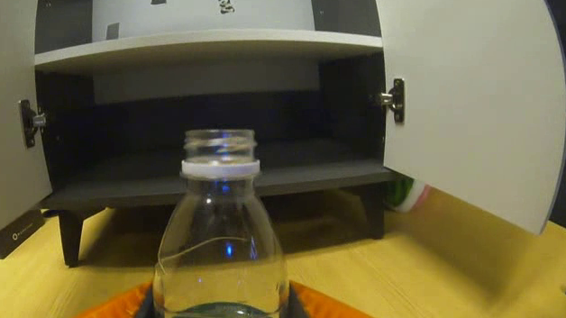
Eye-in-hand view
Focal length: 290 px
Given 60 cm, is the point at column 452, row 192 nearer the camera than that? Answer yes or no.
yes
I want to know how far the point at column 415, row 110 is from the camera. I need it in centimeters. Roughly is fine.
32 cm
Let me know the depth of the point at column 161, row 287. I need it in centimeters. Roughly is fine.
10 cm
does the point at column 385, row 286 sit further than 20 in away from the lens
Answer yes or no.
no
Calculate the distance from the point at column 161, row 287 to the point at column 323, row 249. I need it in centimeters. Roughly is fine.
33 cm
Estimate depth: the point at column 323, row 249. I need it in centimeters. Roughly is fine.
40 cm
